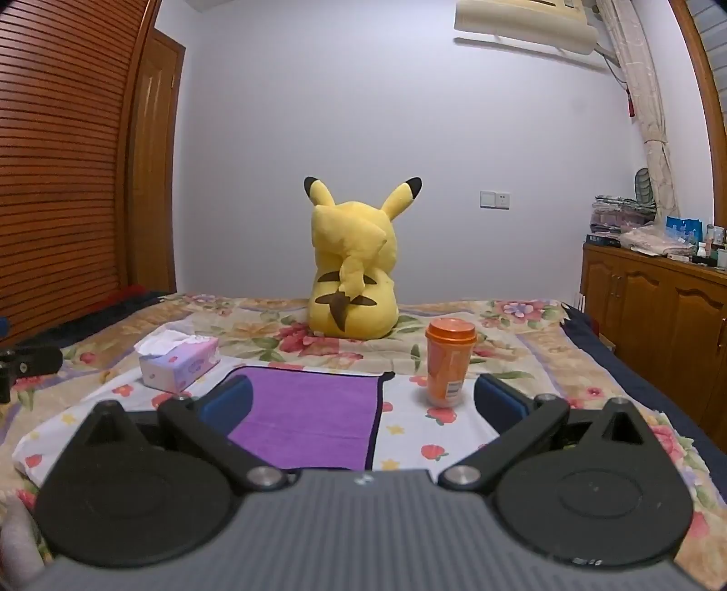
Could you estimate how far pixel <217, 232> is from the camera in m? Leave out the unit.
1.89
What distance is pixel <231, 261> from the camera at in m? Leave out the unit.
1.92
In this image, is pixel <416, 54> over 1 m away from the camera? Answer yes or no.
yes
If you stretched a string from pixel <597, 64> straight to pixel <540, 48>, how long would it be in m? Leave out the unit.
0.42
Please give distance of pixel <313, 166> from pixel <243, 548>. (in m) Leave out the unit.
1.90
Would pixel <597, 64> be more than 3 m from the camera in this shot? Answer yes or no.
no
